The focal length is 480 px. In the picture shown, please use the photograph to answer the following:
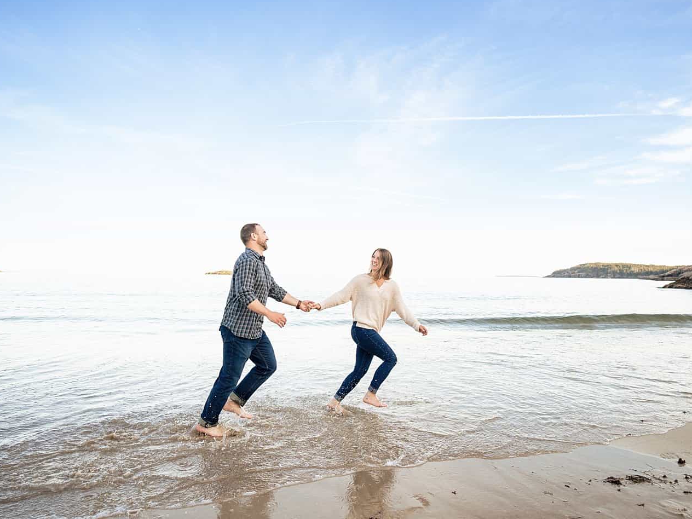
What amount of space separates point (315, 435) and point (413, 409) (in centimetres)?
176

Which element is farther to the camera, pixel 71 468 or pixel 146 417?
pixel 146 417

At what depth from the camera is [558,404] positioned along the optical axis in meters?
6.97

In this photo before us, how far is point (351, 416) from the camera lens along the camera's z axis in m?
6.53

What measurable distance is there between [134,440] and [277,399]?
2323 mm

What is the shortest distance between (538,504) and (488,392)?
416 cm

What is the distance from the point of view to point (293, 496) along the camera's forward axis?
4051mm

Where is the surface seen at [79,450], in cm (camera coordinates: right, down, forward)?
(-276, 200, 536)

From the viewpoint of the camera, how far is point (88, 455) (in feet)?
17.1

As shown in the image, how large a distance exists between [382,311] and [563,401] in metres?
3.22

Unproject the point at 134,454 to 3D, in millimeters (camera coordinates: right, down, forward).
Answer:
(-2125, 1990, 5168)

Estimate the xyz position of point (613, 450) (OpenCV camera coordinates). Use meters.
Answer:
(2.92, 2.08, 5.01)

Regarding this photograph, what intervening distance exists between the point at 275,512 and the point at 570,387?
623cm

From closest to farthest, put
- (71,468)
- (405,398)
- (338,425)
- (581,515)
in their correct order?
(581,515)
(71,468)
(338,425)
(405,398)

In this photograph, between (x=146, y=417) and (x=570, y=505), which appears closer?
(x=570, y=505)

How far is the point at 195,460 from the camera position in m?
4.94

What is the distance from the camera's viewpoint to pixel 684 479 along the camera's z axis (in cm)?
417

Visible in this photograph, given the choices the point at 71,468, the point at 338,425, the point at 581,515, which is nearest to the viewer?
the point at 581,515

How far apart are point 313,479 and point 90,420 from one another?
3604 millimetres

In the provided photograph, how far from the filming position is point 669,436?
17.9ft

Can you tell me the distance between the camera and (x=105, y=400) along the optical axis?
753 centimetres

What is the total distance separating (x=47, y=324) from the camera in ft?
62.3
